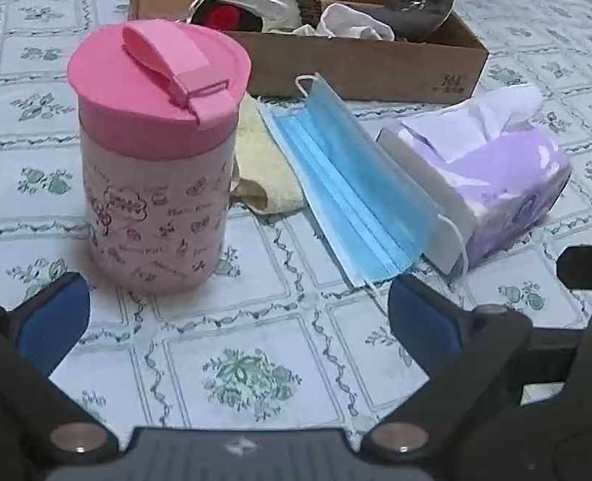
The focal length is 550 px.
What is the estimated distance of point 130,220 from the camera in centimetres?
27.5

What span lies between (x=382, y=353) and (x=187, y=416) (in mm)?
120

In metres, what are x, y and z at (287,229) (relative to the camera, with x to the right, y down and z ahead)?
(-0.006, -0.007, 0.374)

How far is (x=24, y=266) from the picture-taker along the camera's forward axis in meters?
0.303

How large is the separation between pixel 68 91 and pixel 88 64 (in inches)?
8.09

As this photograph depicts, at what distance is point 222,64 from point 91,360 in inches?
6.76

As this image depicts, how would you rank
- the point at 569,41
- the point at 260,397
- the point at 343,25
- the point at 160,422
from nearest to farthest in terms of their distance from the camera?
the point at 160,422, the point at 260,397, the point at 343,25, the point at 569,41

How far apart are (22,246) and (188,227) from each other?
11.6 cm

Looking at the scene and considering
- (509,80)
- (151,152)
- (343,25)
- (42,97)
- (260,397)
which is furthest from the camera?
(509,80)

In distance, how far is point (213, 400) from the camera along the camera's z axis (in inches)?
11.12

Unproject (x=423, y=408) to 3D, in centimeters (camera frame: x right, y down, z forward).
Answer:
(1.8, 2.3, 7.2)

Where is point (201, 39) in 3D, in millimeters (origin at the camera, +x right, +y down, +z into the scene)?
(-49, -105, 270)

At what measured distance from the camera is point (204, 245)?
30.7 cm

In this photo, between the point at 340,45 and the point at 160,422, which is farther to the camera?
the point at 340,45

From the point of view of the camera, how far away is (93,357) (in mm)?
280

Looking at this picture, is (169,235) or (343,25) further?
(343,25)

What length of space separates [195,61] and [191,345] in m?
0.156

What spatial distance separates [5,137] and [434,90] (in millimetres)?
385

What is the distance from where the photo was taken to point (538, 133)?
39.0 centimetres

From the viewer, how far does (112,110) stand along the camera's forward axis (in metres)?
0.223

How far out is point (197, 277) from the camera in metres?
0.325

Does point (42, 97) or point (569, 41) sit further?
point (569, 41)

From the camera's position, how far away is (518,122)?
1.237ft
